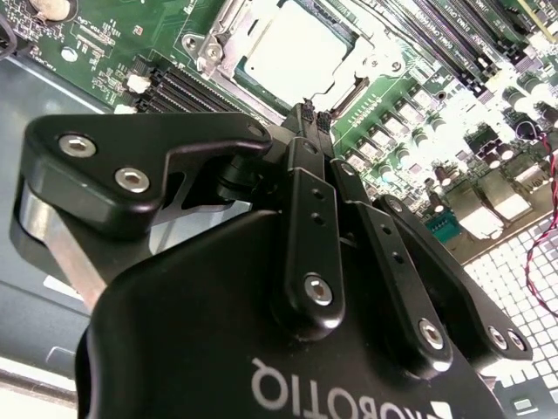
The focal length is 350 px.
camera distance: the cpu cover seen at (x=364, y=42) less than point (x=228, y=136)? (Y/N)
N
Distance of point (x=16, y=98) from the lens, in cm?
About 17.3 centimeters from the camera.
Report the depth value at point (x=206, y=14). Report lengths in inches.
About 6.8 inches.
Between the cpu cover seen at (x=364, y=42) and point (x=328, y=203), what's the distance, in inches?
~4.3 inches
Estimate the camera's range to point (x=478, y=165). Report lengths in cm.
It's 21.8 centimeters away.
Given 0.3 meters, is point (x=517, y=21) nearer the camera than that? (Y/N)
Y
